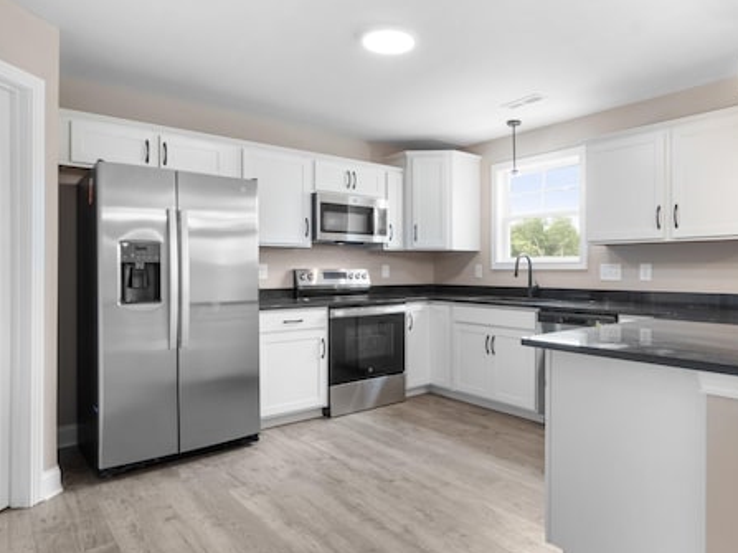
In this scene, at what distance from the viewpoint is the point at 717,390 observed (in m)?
1.28

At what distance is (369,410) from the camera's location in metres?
3.98

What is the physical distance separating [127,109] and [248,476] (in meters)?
2.56

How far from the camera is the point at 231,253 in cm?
320

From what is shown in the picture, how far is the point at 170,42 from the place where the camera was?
2815mm

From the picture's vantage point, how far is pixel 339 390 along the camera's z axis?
383 centimetres

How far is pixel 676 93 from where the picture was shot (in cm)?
326

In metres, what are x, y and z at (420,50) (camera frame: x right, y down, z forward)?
(0.29, -1.24, 2.77)

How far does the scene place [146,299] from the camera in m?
2.94

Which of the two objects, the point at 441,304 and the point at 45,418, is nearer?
the point at 45,418

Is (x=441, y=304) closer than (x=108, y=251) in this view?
No

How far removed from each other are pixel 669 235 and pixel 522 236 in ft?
4.94

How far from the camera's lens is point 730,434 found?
126 centimetres

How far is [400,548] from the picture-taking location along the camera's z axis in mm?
1995

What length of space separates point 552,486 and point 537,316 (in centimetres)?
189

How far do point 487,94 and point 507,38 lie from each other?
0.85 meters

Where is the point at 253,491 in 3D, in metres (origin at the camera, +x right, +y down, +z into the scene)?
(-0.57, 1.08, 2.60)

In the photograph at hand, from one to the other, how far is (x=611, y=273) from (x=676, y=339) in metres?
2.16

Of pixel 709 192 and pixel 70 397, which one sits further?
pixel 70 397

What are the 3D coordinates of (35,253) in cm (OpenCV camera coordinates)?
(-154, -11, 252)

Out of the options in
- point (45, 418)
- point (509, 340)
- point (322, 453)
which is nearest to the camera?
point (45, 418)

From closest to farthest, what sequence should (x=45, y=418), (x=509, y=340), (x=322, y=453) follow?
(x=45, y=418) < (x=322, y=453) < (x=509, y=340)

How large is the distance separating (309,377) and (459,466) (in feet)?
4.40
